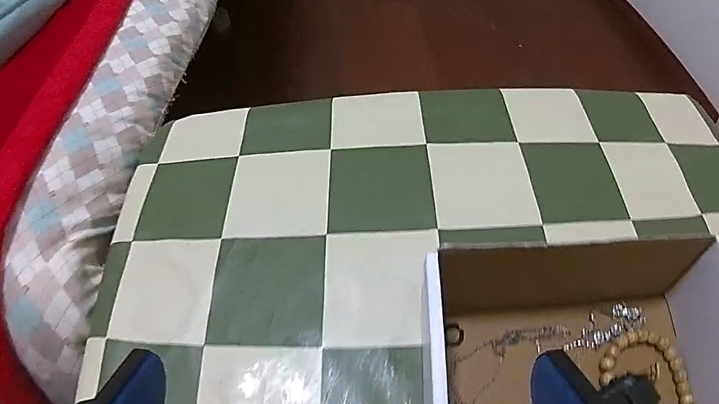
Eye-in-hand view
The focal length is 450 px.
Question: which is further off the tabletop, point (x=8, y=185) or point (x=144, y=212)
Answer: It's point (x=8, y=185).

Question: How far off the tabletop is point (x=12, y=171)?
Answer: Its height is 1.8 inches.

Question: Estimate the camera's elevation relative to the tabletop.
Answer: The camera is at 10.0 inches.

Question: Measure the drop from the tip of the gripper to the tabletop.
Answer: I'd estimate 5.0 inches.

